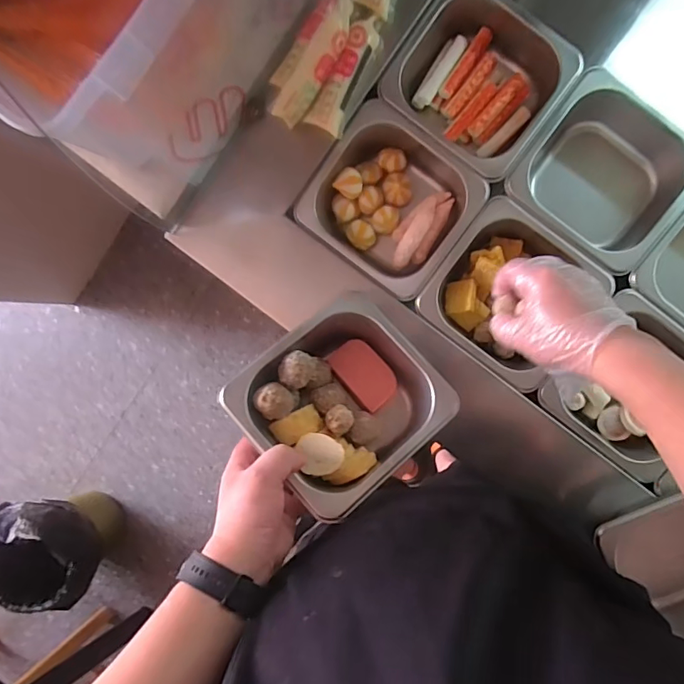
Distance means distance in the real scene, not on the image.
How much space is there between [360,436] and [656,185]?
0.465m

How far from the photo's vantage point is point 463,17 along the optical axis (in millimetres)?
603

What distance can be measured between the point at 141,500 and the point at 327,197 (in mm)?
1229

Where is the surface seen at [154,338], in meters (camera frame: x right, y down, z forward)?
(-0.516, -0.001, 1.477)

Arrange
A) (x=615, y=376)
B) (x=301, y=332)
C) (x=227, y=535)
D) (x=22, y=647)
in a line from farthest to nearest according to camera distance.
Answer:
(x=22, y=647) > (x=301, y=332) > (x=227, y=535) > (x=615, y=376)

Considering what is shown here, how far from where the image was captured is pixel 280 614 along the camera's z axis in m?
0.336

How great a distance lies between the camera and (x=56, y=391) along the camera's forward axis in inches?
59.17

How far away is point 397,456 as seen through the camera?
1.464ft

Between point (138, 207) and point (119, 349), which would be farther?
point (119, 349)

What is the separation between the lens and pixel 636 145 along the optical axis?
1.927ft

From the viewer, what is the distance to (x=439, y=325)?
0.572 meters

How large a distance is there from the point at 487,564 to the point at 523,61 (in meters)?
0.590

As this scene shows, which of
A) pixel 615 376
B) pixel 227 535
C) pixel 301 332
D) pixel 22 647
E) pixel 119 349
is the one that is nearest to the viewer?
pixel 615 376

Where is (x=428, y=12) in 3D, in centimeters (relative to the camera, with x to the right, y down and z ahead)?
(10.0, -36.1, 57.5)

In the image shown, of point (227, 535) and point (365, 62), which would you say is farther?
point (365, 62)

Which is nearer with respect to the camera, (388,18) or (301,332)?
(301,332)

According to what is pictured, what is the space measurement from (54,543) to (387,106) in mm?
1229

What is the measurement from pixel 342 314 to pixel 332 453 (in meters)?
0.135

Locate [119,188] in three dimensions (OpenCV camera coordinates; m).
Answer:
(-0.234, -0.161, 0.585)

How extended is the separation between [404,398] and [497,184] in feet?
0.857

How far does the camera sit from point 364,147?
0.621m

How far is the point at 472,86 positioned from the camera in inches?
23.40

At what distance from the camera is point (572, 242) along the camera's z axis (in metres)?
0.545
